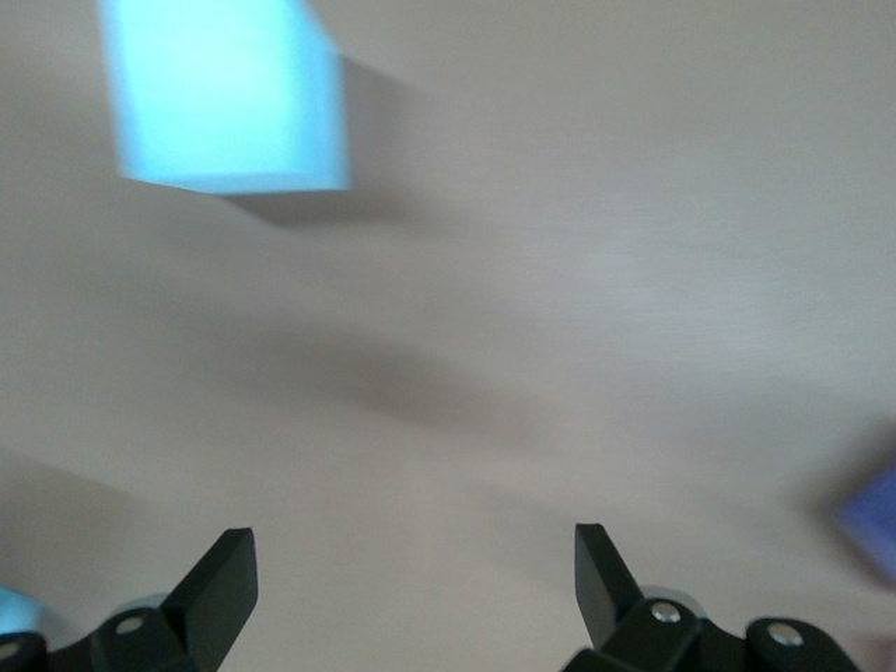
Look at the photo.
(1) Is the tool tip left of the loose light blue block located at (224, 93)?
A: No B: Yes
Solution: A: No
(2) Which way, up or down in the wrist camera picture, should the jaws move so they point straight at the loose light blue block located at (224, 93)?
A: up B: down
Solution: A: up
